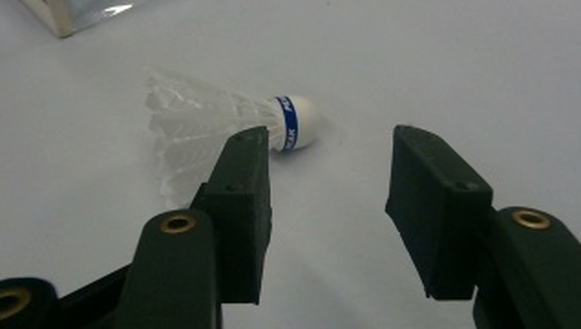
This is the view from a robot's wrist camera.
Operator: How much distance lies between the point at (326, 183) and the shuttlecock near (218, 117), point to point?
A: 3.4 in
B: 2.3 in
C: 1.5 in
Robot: B
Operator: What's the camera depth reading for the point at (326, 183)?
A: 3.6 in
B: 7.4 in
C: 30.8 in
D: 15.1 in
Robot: B
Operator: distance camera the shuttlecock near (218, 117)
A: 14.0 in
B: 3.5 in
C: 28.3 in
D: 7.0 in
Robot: D
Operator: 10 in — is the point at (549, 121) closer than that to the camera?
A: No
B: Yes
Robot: B
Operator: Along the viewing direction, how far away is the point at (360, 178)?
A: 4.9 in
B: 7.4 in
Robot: B
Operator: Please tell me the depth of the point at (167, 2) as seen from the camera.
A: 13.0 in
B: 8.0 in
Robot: A
